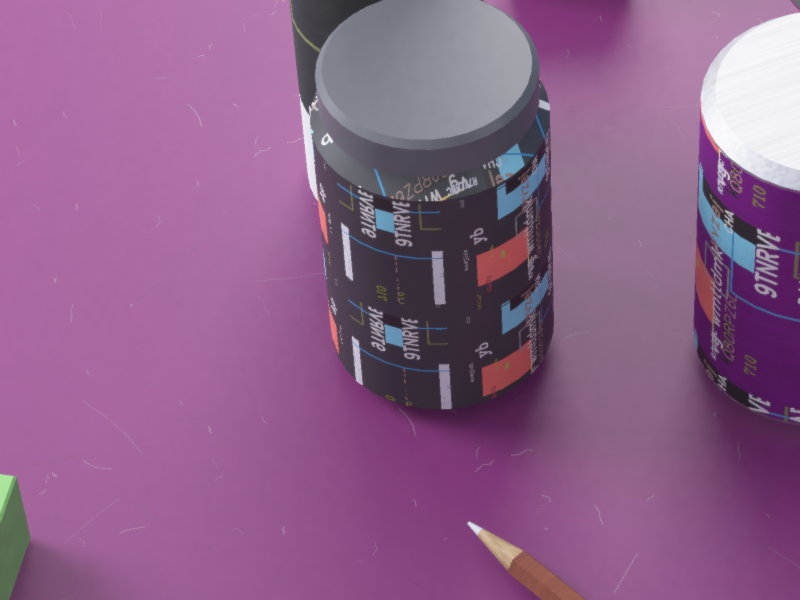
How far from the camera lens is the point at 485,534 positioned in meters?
0.921

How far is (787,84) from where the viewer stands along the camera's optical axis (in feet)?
2.926

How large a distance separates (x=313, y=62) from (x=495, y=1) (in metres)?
0.131

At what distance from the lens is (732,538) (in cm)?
92.3

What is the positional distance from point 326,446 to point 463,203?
0.349 feet

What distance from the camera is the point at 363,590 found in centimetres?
91.7

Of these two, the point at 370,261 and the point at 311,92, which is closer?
the point at 370,261

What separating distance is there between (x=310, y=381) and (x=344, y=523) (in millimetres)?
57

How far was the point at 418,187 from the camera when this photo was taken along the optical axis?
2.901 feet

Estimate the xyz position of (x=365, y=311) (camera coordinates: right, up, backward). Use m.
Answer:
(-0.010, -0.003, -0.931)

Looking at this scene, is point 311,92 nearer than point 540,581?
No

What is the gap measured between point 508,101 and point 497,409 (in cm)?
12.0

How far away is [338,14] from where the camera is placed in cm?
94.2

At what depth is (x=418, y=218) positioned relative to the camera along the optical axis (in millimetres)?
890

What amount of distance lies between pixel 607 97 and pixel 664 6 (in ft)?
0.158

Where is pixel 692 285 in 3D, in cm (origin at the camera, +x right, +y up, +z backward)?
(9.3, 0.5, -99.0)

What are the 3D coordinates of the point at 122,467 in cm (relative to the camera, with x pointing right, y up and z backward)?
(-8.4, -5.1, -95.3)

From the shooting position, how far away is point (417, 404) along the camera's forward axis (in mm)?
953

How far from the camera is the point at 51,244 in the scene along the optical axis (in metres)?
1.015

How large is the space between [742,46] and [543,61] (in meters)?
0.165
